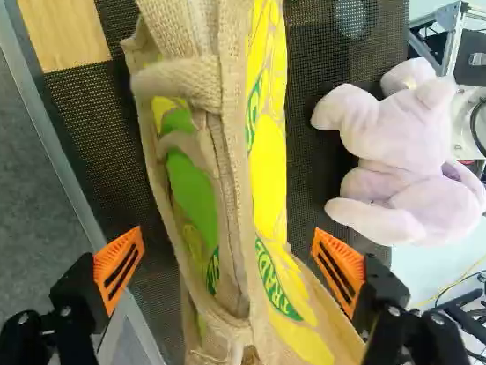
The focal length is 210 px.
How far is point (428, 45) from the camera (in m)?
0.545
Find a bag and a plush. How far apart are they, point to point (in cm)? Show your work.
Bag: at (266, 330), depth ≈ 13.8 cm
Plush: at (408, 194), depth ≈ 31.8 cm
Difference across the image ≈ 26.5 cm
Depth difference = 31.8 - 13.8 = 18.0 cm
Distance = sqrt(difference across the image^2 + depth difference^2) = sqrt(26.5^2 + 18.0^2) = 32.0 cm
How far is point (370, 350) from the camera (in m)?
0.087
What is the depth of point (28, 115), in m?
0.297
